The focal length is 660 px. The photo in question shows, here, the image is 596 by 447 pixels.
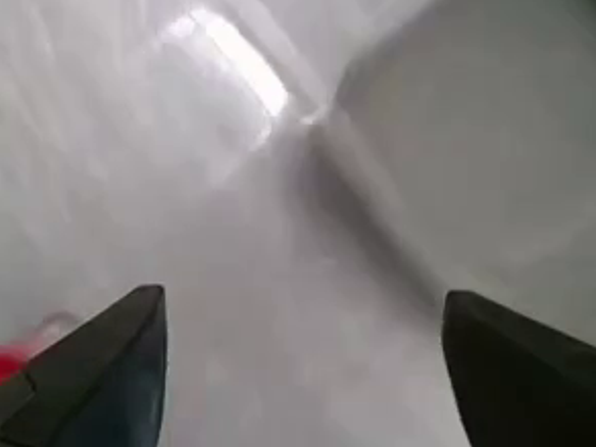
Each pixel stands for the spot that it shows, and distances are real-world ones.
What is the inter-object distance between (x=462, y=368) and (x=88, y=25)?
0.701 feet

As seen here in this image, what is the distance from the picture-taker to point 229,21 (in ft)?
0.854

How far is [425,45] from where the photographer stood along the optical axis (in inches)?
10.46

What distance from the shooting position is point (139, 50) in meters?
0.257

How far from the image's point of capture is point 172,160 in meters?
0.256

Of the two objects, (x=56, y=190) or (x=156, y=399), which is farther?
(x=56, y=190)

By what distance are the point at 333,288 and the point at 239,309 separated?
0.122 ft

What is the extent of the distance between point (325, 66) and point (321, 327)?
0.102m

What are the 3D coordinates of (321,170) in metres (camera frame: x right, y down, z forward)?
(0.009, -0.021, 0.261)

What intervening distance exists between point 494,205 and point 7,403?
0.748 feet

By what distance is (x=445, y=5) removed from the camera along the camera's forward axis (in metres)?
0.267

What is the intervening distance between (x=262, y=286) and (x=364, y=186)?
0.183 feet

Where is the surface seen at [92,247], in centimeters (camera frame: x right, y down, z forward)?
(-8.0, 0.9, 25.3)

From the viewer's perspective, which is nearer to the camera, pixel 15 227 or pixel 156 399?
pixel 156 399

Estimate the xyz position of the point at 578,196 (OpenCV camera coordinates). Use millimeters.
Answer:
(109, -11, 268)

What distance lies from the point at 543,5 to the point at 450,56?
4.3cm

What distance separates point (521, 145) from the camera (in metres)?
0.267

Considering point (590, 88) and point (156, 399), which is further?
point (590, 88)

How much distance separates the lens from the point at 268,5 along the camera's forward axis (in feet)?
0.859

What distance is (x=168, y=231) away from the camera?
0.255m

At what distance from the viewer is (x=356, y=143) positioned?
0.860 ft
